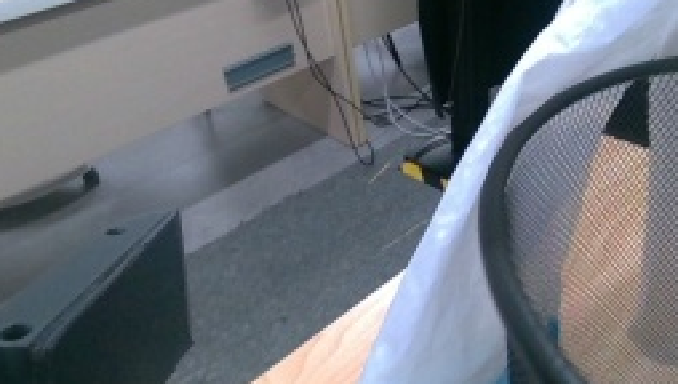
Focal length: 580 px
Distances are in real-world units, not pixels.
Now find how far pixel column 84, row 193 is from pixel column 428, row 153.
Around 109 centimeters.
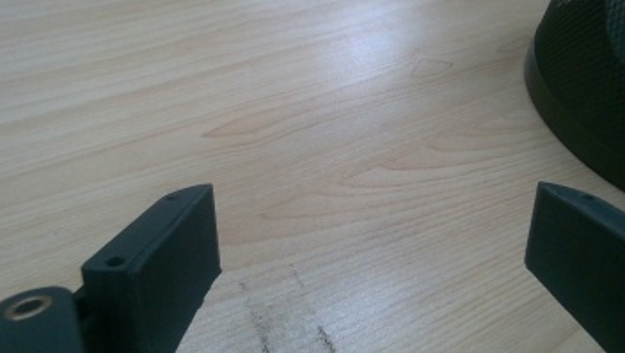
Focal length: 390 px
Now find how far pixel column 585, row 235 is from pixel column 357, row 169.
Around 12 centimeters.
